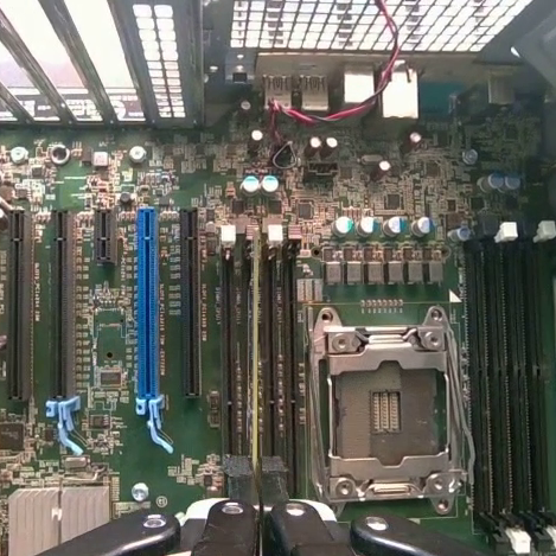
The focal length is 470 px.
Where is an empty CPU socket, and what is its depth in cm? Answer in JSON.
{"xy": [383, 409], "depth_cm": 23.3}
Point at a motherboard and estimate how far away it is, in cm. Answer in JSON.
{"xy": [110, 355], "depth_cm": 22.9}
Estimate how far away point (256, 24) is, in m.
0.18
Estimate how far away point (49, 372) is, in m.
0.23
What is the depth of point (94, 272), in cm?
23.2
